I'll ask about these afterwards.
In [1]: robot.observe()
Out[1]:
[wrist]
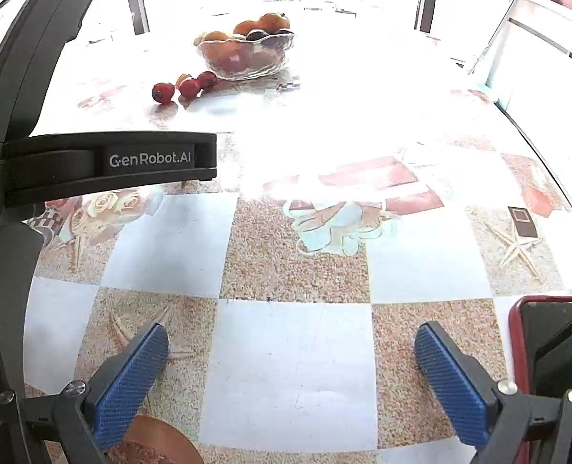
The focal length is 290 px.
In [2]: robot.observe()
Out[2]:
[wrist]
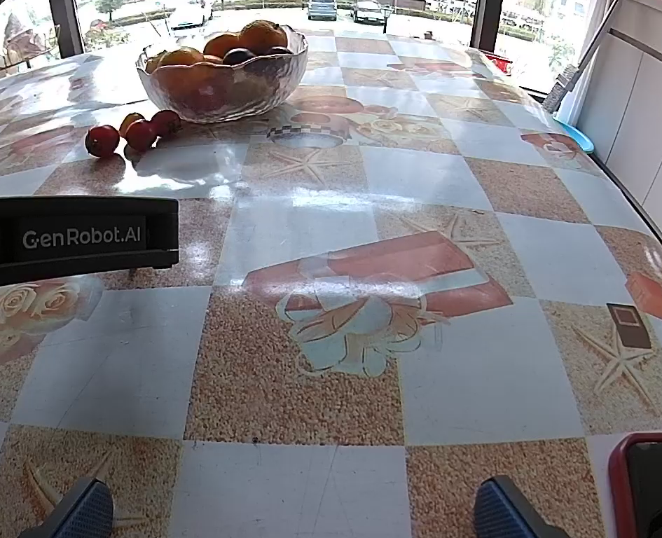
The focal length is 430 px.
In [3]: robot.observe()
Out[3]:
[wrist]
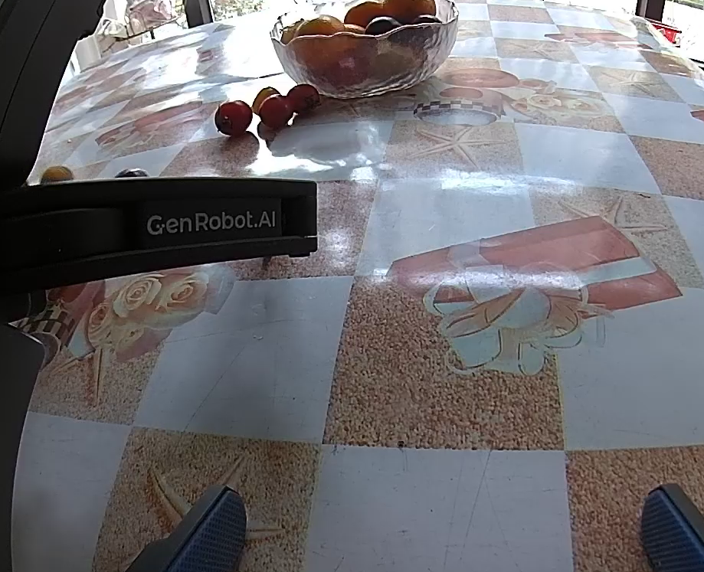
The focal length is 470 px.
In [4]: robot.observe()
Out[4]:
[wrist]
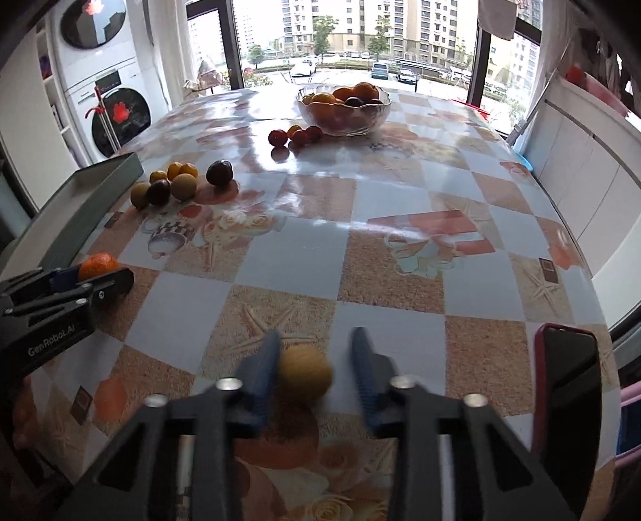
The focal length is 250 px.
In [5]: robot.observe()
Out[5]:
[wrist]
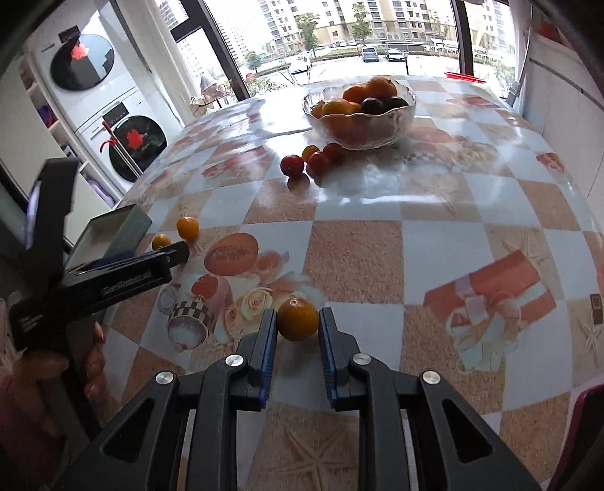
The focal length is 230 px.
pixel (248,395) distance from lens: 6cm.
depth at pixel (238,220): 21cm.
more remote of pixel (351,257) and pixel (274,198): Pixel (274,198).
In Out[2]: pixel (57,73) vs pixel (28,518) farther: Pixel (57,73).
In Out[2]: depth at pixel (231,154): 25cm.
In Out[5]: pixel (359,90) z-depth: 21cm.
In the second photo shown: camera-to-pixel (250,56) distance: 28cm.
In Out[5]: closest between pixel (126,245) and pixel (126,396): Pixel (126,396).
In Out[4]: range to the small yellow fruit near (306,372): 10cm.
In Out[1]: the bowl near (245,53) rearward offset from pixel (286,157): 5cm.
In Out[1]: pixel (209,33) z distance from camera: 23cm.
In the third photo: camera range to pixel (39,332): 18cm.
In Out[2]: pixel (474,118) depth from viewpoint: 32cm.
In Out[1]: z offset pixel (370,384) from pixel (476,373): 3cm.
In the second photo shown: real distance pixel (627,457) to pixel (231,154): 24cm.
